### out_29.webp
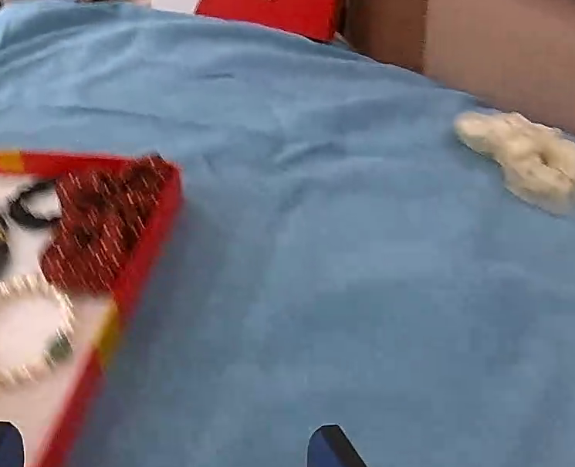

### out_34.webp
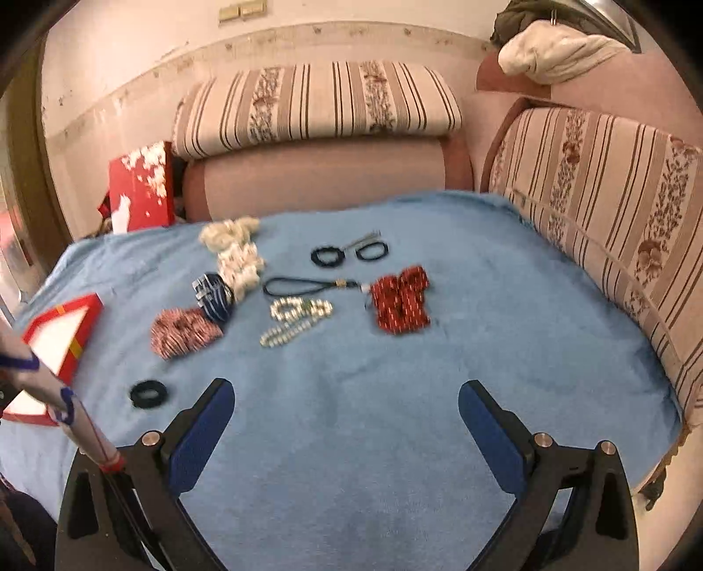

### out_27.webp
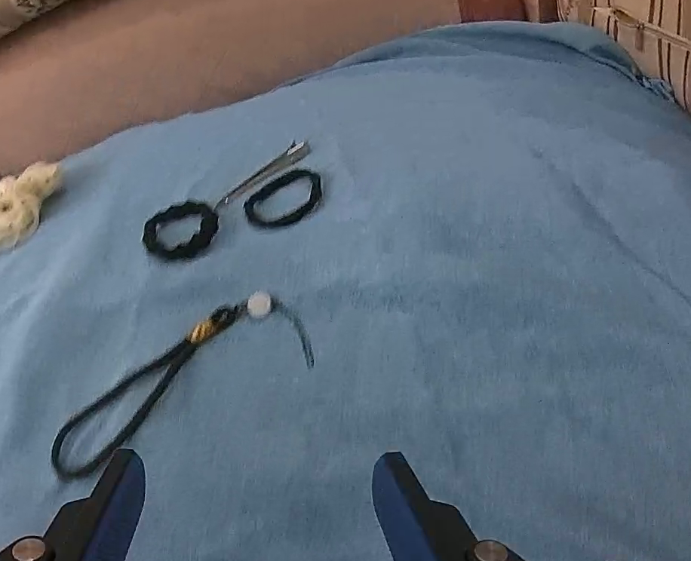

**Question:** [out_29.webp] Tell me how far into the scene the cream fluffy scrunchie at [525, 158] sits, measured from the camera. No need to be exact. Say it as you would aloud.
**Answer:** thirty-four centimetres

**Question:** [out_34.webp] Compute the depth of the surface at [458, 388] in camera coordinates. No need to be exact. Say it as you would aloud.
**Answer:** twenty-four centimetres

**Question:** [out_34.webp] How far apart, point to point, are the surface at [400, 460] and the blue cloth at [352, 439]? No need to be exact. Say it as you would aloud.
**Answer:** four centimetres

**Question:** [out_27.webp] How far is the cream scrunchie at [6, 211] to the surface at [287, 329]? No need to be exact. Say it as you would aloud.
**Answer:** thirty-one centimetres

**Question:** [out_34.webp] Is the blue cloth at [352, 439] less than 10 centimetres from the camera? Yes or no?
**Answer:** no

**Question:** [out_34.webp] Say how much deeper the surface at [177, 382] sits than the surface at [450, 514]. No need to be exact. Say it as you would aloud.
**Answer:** ten centimetres

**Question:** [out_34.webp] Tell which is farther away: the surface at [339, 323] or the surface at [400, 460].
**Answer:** the surface at [339, 323]

